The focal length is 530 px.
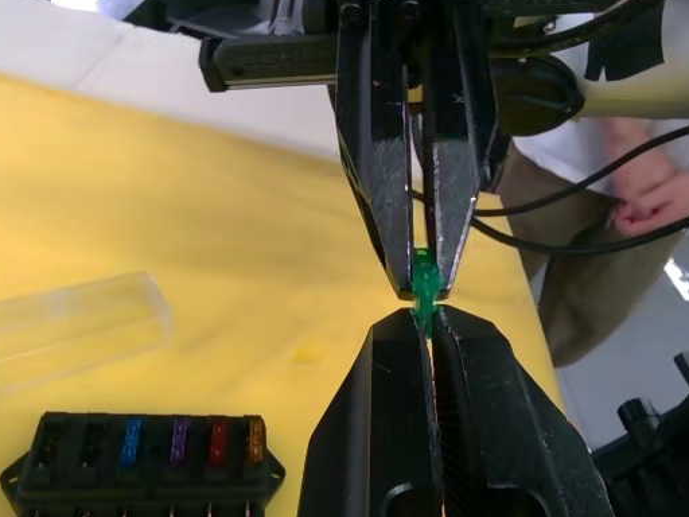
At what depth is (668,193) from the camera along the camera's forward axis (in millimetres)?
698

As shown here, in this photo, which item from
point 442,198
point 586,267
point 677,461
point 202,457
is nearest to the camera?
point 442,198

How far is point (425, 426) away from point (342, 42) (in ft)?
0.330

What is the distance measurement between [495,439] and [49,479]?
19.9cm

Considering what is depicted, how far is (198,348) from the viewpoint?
297 millimetres

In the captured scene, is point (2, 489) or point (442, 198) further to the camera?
point (2, 489)

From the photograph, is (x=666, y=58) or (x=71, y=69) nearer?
(x=666, y=58)

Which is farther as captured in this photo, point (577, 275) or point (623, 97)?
point (577, 275)

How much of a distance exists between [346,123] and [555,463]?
81 millimetres

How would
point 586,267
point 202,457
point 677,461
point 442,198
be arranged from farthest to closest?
1. point 586,267
2. point 677,461
3. point 202,457
4. point 442,198

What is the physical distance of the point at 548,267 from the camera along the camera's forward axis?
93.3cm

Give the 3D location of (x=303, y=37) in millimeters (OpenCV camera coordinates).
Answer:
(-12, -64, 156)

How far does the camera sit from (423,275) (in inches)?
4.09

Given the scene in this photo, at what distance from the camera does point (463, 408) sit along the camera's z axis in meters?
0.066

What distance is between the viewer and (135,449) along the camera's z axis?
0.683ft

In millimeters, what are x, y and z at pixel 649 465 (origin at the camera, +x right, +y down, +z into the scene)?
(322, 218, 529)

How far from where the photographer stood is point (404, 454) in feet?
0.196

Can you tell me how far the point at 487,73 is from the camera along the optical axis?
119 mm

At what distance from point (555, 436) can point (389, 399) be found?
0.068 ft

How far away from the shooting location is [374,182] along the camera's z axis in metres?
0.102

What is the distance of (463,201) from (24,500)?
0.200m

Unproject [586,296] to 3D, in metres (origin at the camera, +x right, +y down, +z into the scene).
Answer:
(0.423, 0.066, 0.903)

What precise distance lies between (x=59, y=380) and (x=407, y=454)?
25.7cm
